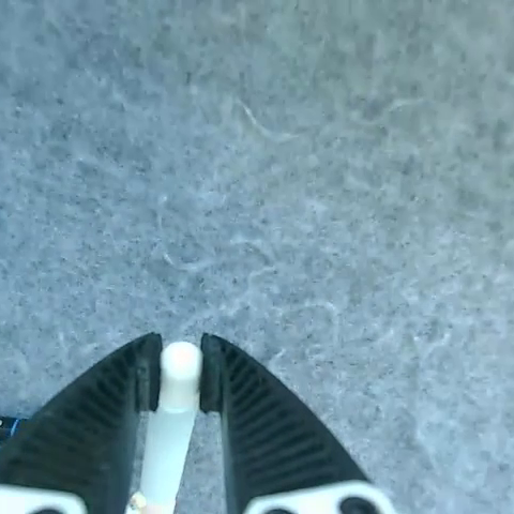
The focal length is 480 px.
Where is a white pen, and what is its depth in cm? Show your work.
Position in the image: (163, 438)
Edge pixels: (147, 424), (191, 433)
Span in the image = sqrt((191 - 147)^2 + (433 - 424)^2) = 45 px
True span: about 1.3 cm
Depth = focal length * true span / span in the image = 480 * 1.3 / 45 = 13.9 cm
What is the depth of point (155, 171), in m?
0.17
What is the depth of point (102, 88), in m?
0.17
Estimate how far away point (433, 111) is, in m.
0.16
